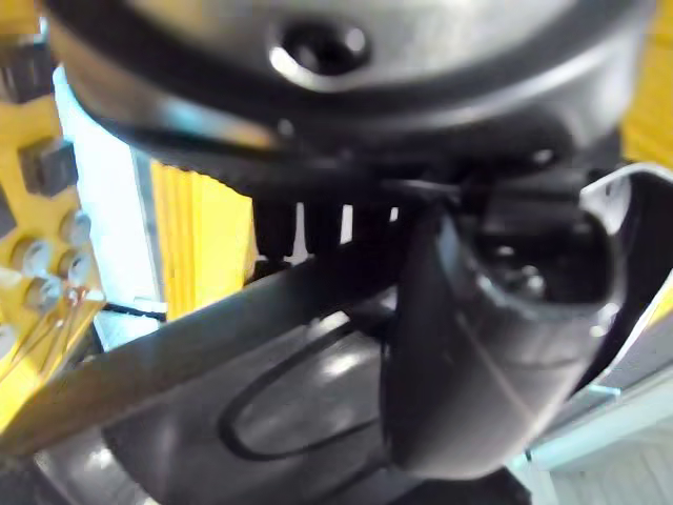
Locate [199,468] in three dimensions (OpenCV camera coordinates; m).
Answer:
(-0.048, 0.063, 0.099)

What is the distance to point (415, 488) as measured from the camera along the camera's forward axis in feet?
0.45

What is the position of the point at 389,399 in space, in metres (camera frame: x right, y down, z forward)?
(0.010, 0.034, 0.082)

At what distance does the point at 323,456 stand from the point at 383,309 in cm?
6.8

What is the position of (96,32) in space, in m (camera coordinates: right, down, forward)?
(-0.035, -0.033, 0.043)

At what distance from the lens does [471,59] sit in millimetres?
44

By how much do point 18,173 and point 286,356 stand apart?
1.02 m

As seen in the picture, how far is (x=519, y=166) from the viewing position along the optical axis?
0.174 feet

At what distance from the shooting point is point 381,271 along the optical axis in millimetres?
91

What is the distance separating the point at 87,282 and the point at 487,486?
132.2 cm

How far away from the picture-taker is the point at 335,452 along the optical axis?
0.389 ft

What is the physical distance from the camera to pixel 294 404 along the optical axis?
99 millimetres

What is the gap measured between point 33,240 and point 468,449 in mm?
1119

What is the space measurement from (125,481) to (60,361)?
1.25 m

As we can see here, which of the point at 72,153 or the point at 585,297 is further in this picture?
the point at 72,153

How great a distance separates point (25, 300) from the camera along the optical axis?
0.81 metres

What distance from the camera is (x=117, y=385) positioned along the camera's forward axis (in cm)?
7.8

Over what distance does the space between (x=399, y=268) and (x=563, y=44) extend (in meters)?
0.06

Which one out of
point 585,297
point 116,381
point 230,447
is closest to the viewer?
point 585,297

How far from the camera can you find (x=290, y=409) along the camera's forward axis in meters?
0.10

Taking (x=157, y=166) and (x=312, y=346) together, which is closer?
(x=312, y=346)

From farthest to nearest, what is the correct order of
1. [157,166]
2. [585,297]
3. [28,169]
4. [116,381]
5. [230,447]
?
[28,169], [157,166], [230,447], [116,381], [585,297]
